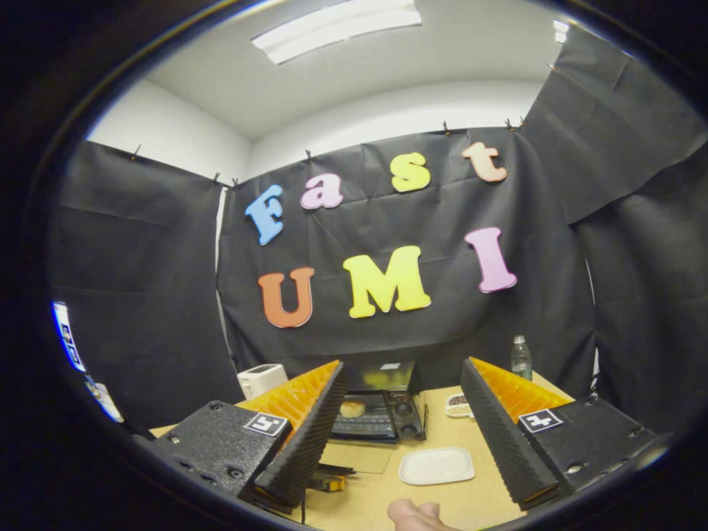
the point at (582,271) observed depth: 669 mm.
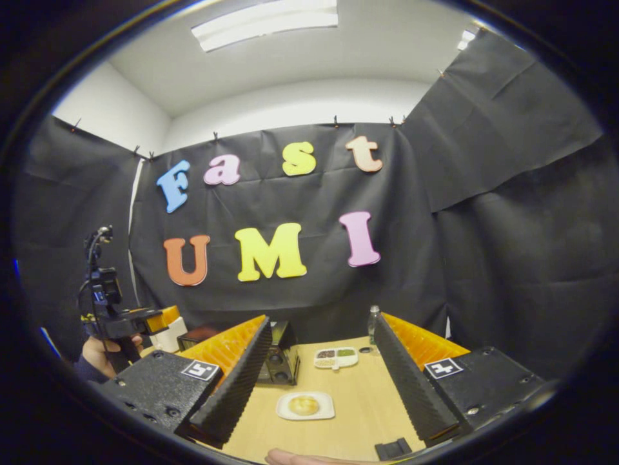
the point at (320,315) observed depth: 930 mm.
